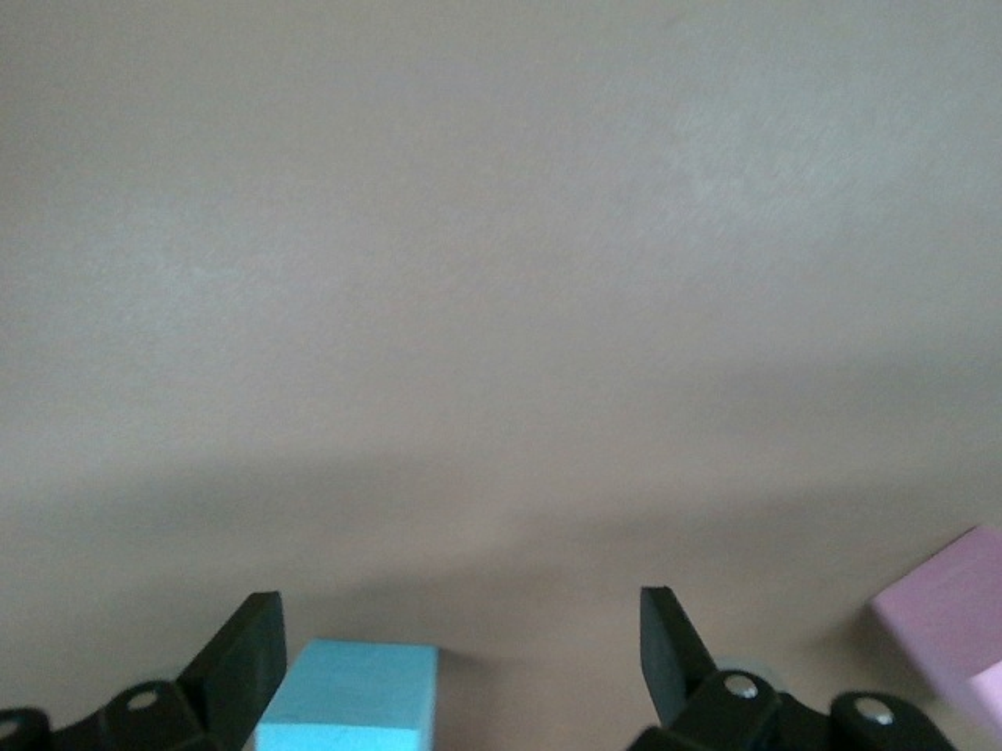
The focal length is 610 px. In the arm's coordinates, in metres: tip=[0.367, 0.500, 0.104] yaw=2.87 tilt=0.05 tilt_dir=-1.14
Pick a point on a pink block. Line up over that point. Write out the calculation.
Pink block: pixel (941, 610)
Where the gripper would land: (486, 491)
Error right in the image ~ 0.189 m
Error up in the image ~ -0.046 m
Image right, in the arm's axes = (cos(yaw), sin(yaw)) = (cos(2.87), sin(2.87)) = (-0.963, 0.268)
Image up, in the arm's axes = (-sin(yaw), cos(yaw)) = (-0.268, -0.963)
Move = error right * image right + error up * image up = 0.189 * (-0.963, 0.268) + (-0.046) * (-0.268, -0.963) = (-0.170, 0.095) m
New position = tip + move = (0.367, 0.500) + (-0.170, 0.095) = (0.197, 0.595) m
Distance to move = sqrt((-0.170)**2 + 0.095**2) = 0.195 m
Lined up before moving (within 0.02 m)? 0.195 >= 0.02, so no
